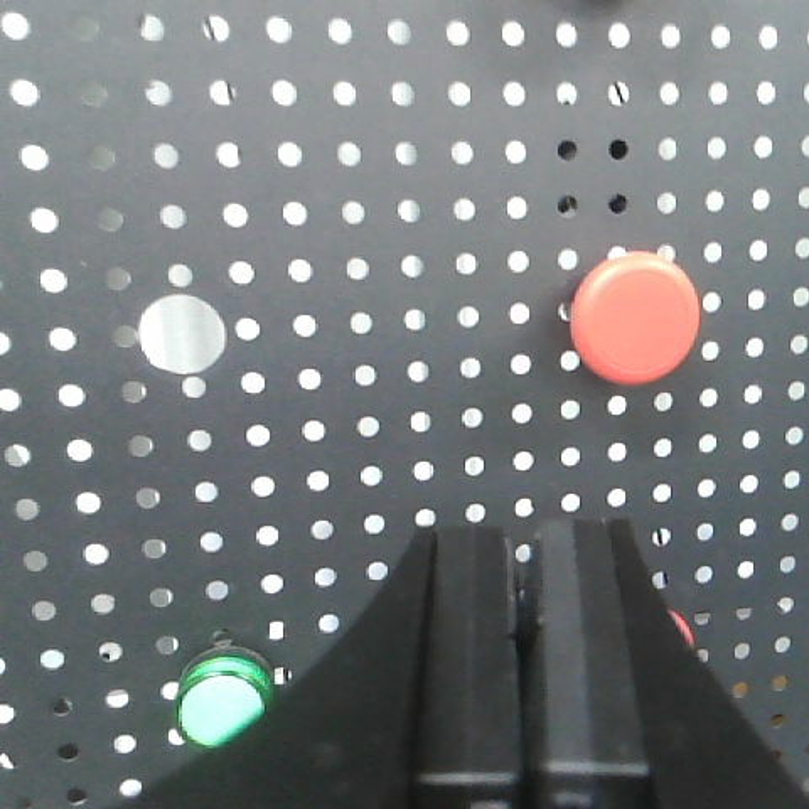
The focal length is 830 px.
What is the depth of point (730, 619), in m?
0.30
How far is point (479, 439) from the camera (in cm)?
26.1
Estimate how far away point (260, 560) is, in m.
0.26
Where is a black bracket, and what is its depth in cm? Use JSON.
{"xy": [484, 690], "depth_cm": 8.2}
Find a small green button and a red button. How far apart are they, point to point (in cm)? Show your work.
Small green button: at (226, 686), depth ~ 25.0 cm
Red button: at (634, 327), depth ~ 24.5 cm
Offset across the image ~ 16.2 cm
Depth offset = 25.0 - 24.5 = 0.5 cm
Total distance = sqrt(offset across the image**2 + depth offset**2) = sqrt(16.2**2 + 0.5**2) = 16.2 cm
